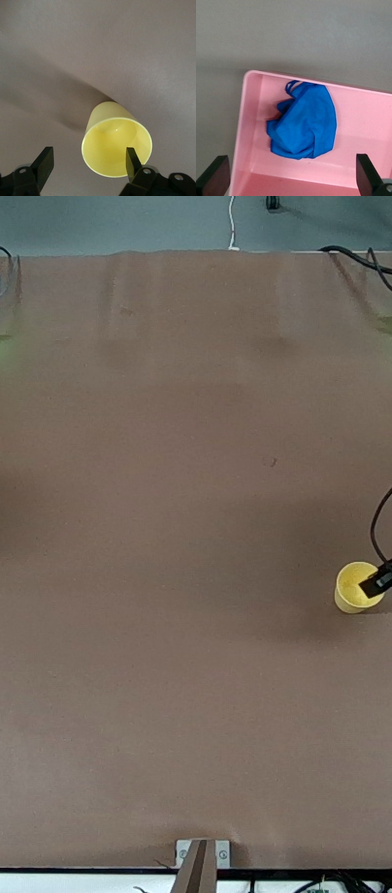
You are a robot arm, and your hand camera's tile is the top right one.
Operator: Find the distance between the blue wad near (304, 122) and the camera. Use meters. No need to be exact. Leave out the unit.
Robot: 0.40
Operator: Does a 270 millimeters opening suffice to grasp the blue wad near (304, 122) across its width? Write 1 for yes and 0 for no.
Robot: 1
